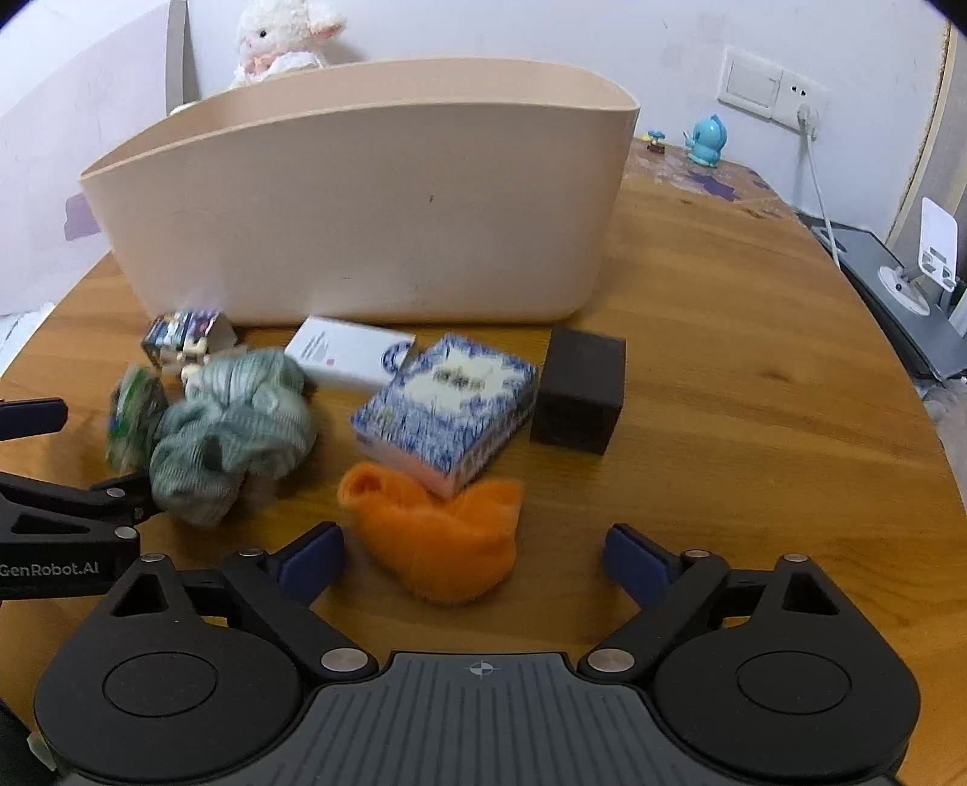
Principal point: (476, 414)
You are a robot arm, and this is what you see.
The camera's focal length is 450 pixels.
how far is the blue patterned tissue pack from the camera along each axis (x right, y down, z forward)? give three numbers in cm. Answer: (-0.7, -0.8, 16.3)
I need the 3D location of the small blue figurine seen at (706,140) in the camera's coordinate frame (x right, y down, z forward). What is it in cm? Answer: (27.5, -34.3, 41.7)
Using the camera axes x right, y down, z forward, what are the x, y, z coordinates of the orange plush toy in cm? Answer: (-0.8, 3.7, 13.1)
